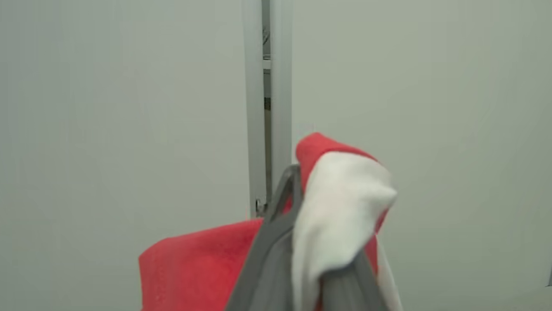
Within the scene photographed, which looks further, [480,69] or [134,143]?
[480,69]

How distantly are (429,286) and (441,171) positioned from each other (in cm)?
29.1

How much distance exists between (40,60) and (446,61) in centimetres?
74.3

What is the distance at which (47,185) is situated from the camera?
47.4 cm

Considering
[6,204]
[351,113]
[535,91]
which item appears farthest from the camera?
[535,91]

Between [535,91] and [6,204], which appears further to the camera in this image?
[535,91]

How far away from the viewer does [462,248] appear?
75.2cm

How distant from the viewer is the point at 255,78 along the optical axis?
1.816 feet

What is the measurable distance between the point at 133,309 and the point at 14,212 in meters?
0.239

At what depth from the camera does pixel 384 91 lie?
2.036 ft

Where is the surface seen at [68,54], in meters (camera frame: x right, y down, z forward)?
(-0.307, -0.149, 0.470)

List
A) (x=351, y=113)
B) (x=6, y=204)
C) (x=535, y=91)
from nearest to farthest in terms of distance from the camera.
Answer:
1. (x=6, y=204)
2. (x=351, y=113)
3. (x=535, y=91)

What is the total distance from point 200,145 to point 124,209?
0.522 feet

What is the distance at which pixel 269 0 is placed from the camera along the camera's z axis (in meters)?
0.545

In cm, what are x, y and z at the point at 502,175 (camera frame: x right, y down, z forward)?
(59.1, 5.2, 76.1)

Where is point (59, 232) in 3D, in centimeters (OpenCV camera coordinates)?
(-33.4, 11.9, 48.6)

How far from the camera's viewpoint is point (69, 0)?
46.4 cm

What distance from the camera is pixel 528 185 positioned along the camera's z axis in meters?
0.802

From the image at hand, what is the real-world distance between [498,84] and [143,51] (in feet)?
2.527

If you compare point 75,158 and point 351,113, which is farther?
point 351,113

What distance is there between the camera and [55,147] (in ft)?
1.554

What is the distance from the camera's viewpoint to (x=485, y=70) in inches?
26.88

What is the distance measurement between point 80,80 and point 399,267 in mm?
722
